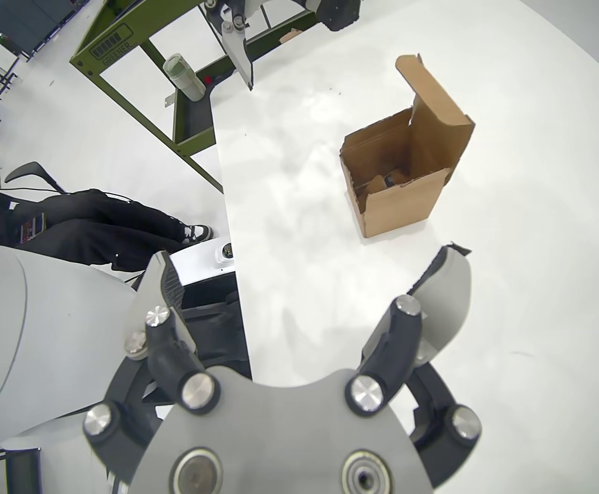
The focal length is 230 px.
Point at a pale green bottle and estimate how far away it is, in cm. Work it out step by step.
Position in the image: (183, 77)
Opposite edges: (175, 85), (194, 71)
Apparent size = √((194 − 175)² + (85 − 71)²) = 24 px
Real size ≈ 8.2 cm
Depth = focal length × real size ÷ apparent size = 230 × 8.2 ÷ 24 = 78.6 cm
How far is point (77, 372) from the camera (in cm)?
24.5
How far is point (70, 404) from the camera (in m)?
0.239
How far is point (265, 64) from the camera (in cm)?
47.0
